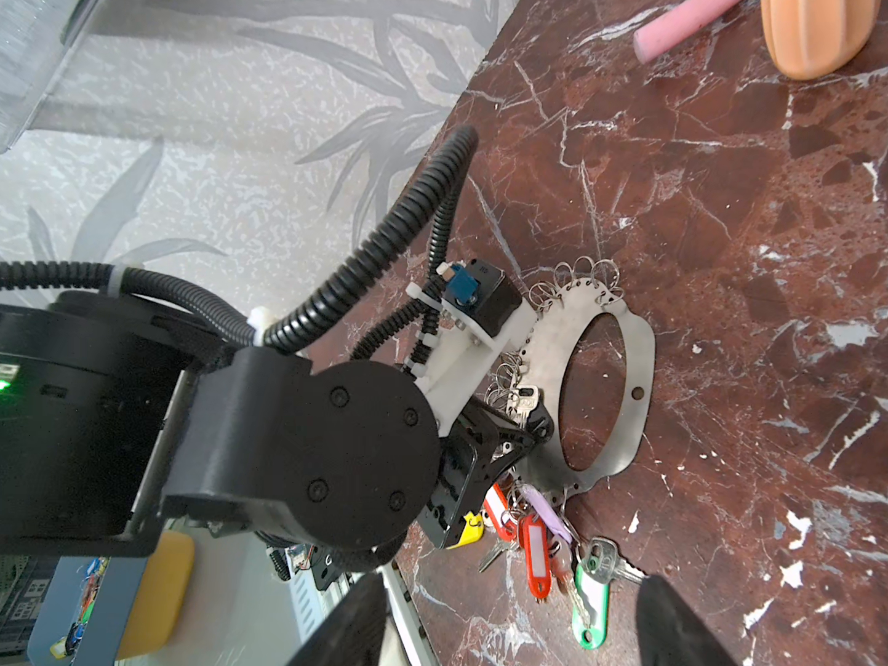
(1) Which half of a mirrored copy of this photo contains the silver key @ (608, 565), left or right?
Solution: left
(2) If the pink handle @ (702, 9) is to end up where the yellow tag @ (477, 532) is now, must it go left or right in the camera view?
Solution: left
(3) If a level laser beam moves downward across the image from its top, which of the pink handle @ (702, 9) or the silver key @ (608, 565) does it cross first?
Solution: the pink handle
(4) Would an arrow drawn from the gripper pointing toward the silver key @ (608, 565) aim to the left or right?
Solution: right
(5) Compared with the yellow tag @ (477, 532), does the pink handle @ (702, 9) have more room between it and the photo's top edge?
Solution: no
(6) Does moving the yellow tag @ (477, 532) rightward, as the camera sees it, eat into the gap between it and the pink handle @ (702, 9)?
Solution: yes
